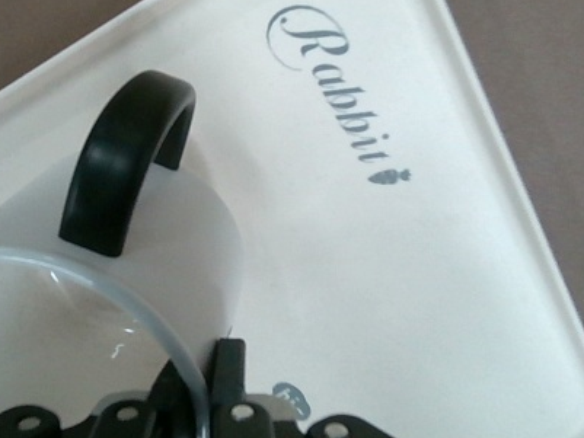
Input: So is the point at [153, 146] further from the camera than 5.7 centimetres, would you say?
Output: Yes.
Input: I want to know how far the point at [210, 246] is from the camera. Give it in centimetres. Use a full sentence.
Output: From the lens, the point at [210, 246] is about 17.3 centimetres away.
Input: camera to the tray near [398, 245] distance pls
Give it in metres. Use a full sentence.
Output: From the lens, the tray near [398, 245] is about 0.256 metres away.
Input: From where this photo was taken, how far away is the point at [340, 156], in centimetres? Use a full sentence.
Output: The point at [340, 156] sits 23.6 centimetres from the camera.
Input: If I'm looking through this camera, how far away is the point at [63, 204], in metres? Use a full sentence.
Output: The point at [63, 204] sits 0.140 metres from the camera.
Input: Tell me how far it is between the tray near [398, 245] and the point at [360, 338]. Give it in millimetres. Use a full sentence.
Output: A string stretched from the tray near [398, 245] to the point at [360, 338] would measure 53 millimetres.
